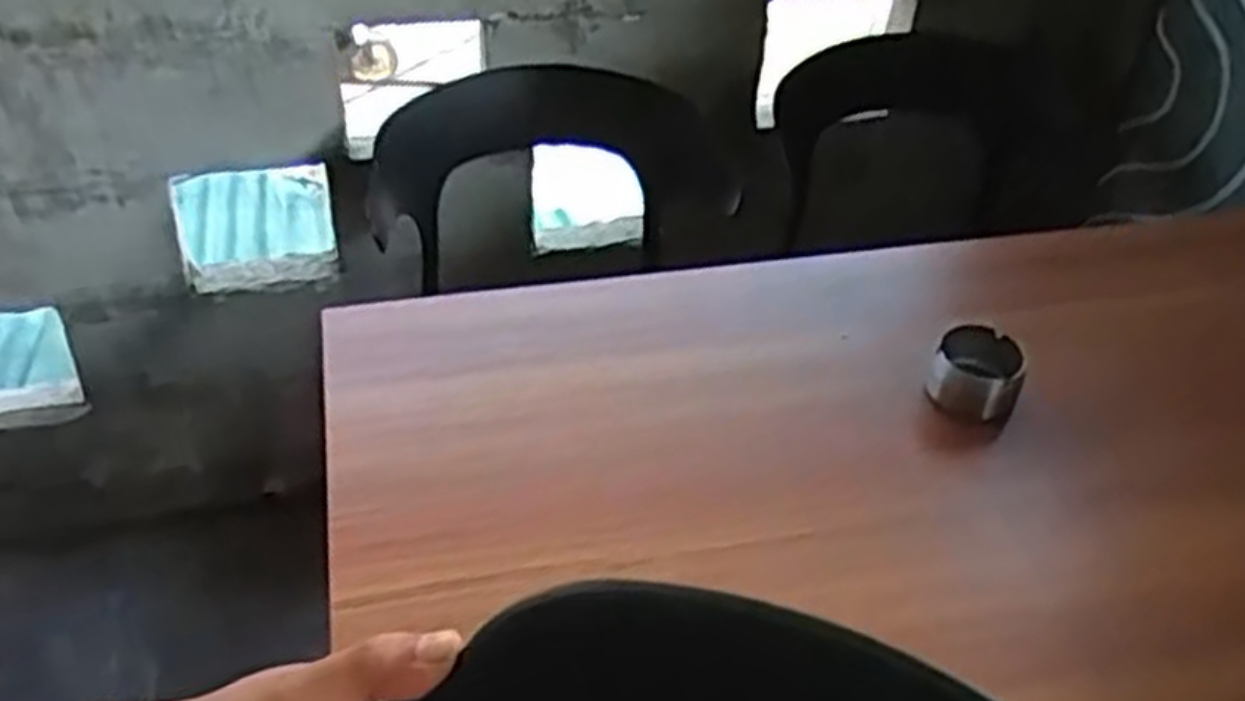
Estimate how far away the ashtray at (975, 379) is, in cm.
102.3
